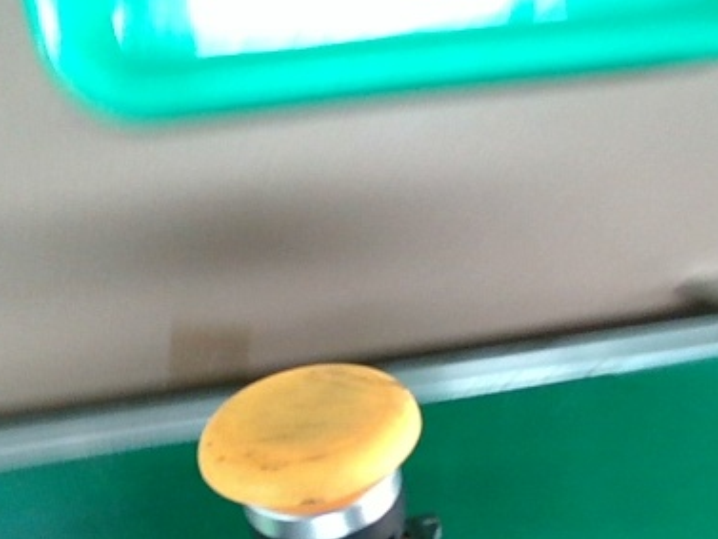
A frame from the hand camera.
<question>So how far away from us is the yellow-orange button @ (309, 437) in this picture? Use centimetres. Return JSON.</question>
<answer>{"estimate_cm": 12.8}</answer>
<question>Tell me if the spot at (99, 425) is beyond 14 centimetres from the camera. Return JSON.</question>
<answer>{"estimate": true}</answer>
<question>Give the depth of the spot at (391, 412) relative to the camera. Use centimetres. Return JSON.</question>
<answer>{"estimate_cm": 13.1}</answer>
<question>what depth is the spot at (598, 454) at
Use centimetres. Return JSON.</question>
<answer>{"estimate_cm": 22.3}</answer>
